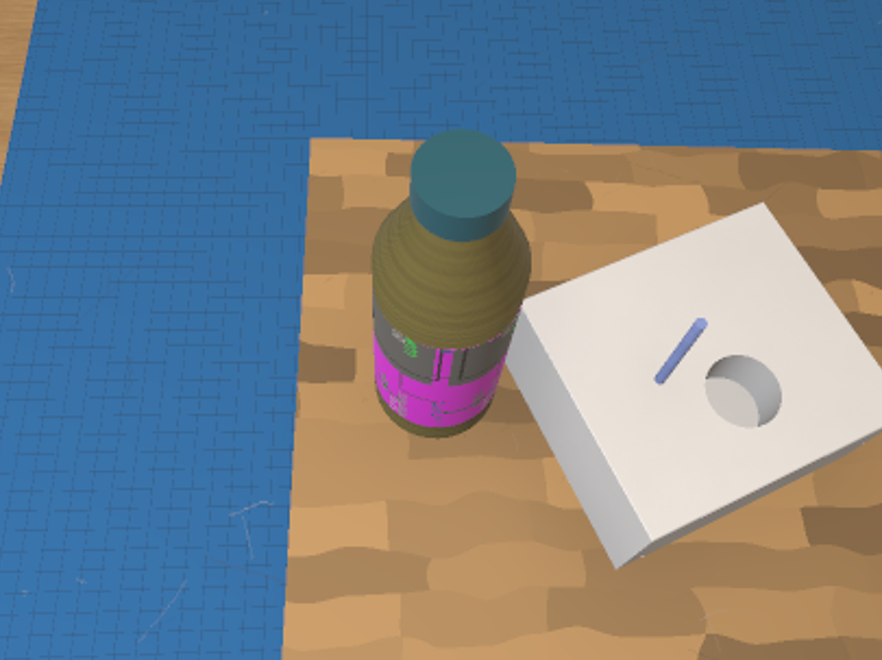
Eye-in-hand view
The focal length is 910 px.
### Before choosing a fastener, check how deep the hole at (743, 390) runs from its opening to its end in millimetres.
24

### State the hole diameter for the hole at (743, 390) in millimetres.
30

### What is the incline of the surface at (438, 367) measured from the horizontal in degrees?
90

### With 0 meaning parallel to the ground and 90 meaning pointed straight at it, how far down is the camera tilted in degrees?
65

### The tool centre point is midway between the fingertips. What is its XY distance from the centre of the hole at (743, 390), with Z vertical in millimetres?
178

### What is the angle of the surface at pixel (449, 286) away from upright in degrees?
23

